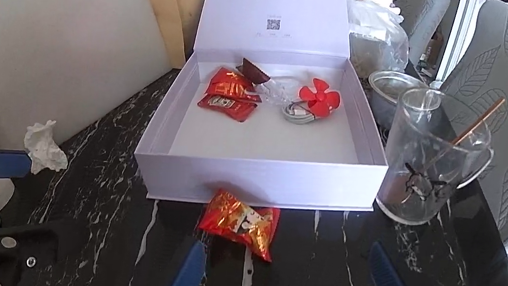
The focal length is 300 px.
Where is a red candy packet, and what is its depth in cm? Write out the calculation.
Pixel: (228, 218)
Endpoints: (208, 204), (273, 235)
Apparent size = √((273 - 208)² + (235 - 204)²) = 72 px
Actual size ≈ 5.9 cm
Distance from the camera = focal length · actual size / apparent size = 300 · 5.9 / 72 = 24.6 cm
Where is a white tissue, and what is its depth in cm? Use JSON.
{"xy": [42, 148], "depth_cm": 27.3}
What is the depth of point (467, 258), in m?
0.25
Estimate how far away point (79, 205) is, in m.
0.26
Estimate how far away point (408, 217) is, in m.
0.26
